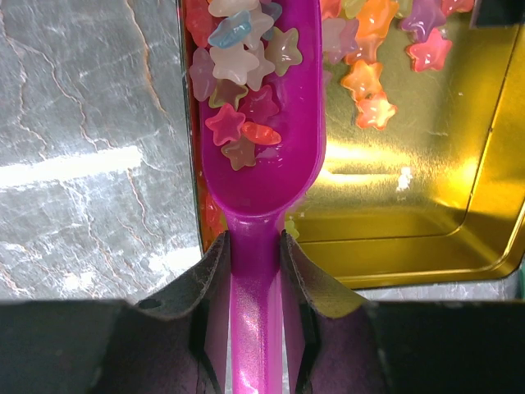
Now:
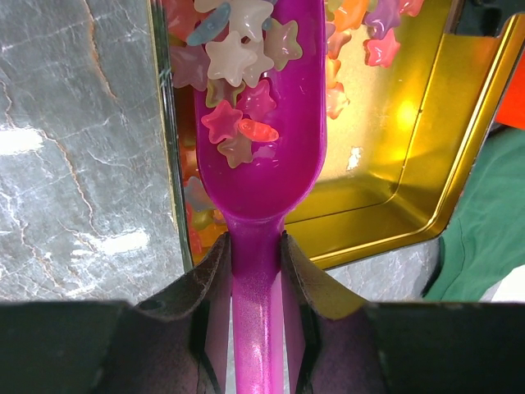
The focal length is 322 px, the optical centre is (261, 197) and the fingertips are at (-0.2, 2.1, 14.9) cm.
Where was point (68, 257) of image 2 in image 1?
[124, 250]
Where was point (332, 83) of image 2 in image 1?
[374, 89]
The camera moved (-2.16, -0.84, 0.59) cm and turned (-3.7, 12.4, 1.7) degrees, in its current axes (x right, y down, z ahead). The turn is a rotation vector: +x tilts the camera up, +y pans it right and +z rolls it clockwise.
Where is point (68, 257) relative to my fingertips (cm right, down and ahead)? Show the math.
Same point in image 1: (124, 250)
Lens distortion: small
Corrected for the turn = (124, 250) rotated by (3.7, -12.4, -1.7) degrees = (35, 240)
Parallax in x = 35 - 68 = -33 px
Pixels from centre = 35 - 261 = -226 px
Depth = (focal length × move right - pixels from centre × move ahead) / parallax = (322 × (-2.16) - (-226) × 0.59) / (-33) = (-695.52 - (-133.34)) / (-33) = -562.18 / (-33) = 17.0 cm
Right of the camera ≈ -10.3 cm
Down from the camera ≈ 3.2 cm
From the fingertips = (right, down, depth) - fingertips = (-10.3, 3.2, 17.0) - (-0.2, 2.1, 14.9) = (-10.1, 1.1, 2.1) cm
Between the fingers? no
